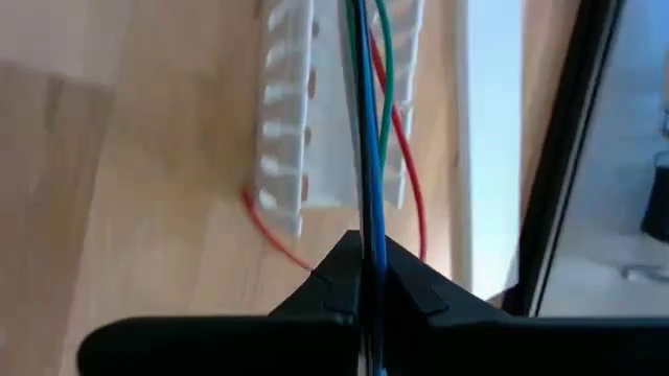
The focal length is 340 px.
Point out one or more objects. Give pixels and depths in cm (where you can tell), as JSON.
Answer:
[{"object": "white slotted channel", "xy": [287, 125], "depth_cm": 15.8}, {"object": "cables", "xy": [366, 116]}]

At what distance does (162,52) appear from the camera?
0.425 feet

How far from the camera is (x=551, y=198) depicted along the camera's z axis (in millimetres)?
249

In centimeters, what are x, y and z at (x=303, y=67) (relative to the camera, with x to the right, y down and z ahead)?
(-1.4, -5.7, 15.8)

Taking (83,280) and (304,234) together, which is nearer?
(83,280)

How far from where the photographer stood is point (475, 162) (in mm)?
223

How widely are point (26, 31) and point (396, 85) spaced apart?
153mm

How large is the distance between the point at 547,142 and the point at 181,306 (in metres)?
0.266

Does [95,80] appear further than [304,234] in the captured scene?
No

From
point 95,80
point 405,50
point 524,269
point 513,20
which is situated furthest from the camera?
point 524,269

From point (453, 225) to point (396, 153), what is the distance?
0.071 metres

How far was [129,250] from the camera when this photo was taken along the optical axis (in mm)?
134

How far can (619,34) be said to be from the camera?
259 mm

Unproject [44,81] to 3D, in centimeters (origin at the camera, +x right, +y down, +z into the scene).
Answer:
(-9.9, -3.7, 11.4)

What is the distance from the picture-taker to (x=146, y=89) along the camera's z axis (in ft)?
0.423

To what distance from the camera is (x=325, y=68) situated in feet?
0.533

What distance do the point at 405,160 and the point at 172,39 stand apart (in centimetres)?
12.4

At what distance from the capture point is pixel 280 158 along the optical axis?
0.520ft
